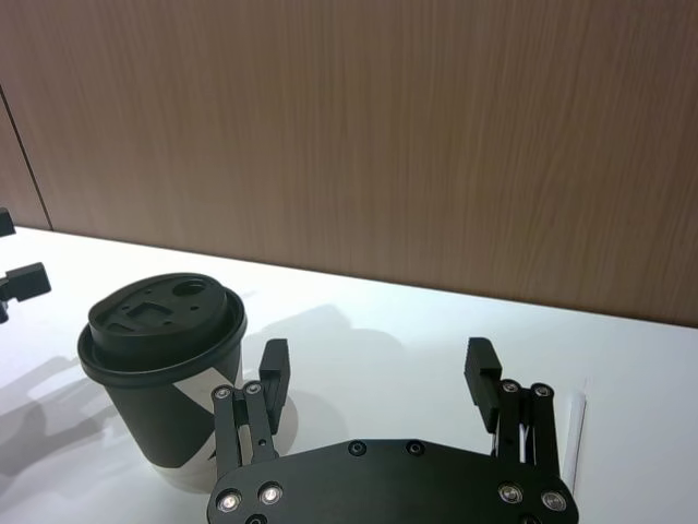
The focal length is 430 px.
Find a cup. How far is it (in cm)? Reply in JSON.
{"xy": [158, 343], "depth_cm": 20.4}
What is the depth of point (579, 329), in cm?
38.6
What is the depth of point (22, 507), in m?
0.25
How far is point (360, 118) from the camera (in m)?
0.39
